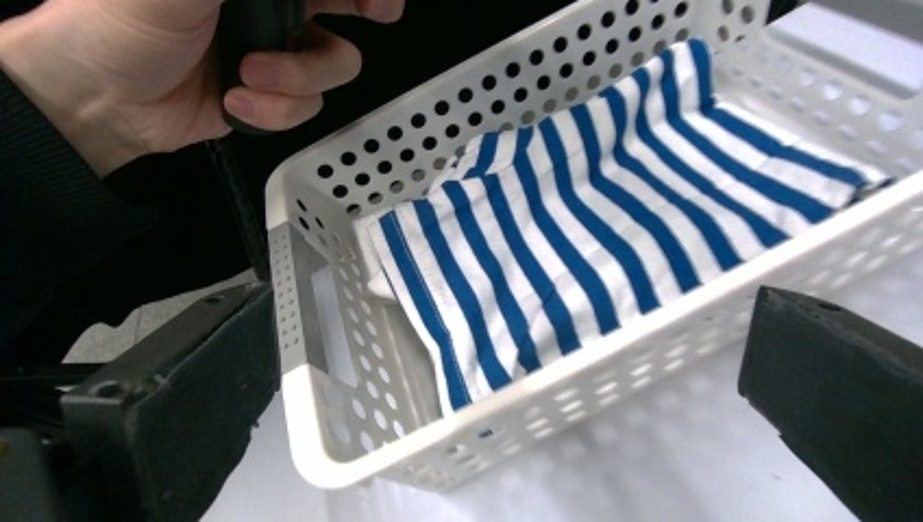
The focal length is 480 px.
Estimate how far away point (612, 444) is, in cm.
18.7
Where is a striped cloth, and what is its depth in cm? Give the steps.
Pixel: (595, 209)
Edges: (403, 307), (765, 121)
Span in the image = sqrt((765 - 403)^2 + (307 - 121)^2) = 407 px
Physical span ≈ 20.2 cm
Distance from the camera = focal length * physical span / span in the image = 480 * 20.2 / 407 = 23.8 cm
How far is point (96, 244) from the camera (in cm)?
20.0
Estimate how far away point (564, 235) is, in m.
0.232
